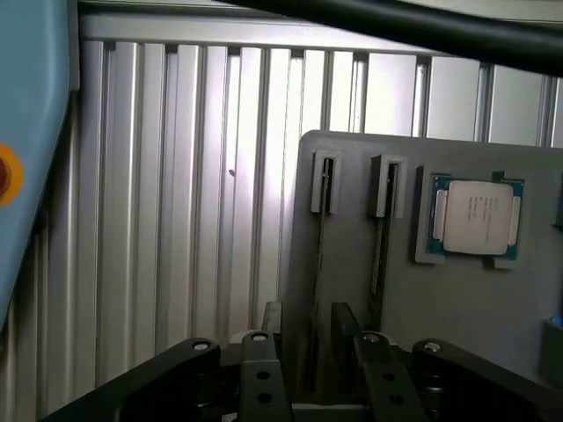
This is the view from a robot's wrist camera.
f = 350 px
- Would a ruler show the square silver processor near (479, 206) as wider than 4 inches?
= No.
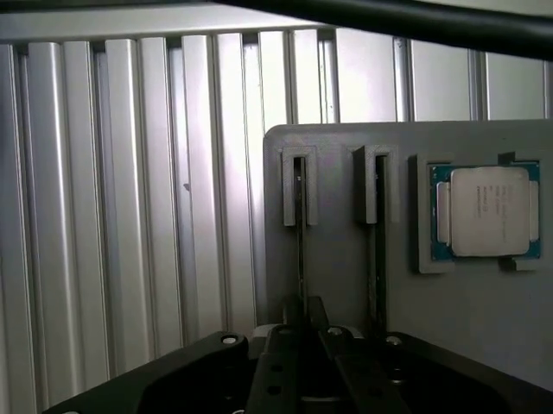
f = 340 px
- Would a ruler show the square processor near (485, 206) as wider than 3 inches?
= No.
